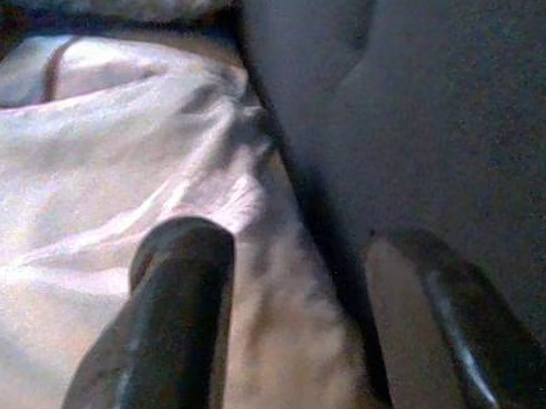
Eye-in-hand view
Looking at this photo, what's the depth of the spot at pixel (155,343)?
Roughly 6.1 cm.
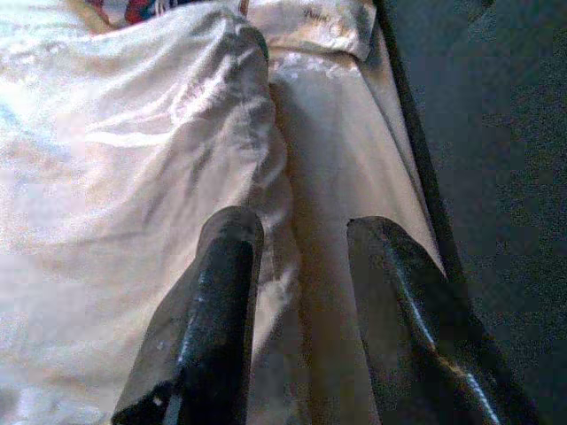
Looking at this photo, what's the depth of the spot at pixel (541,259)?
Roughly 21.8 cm.
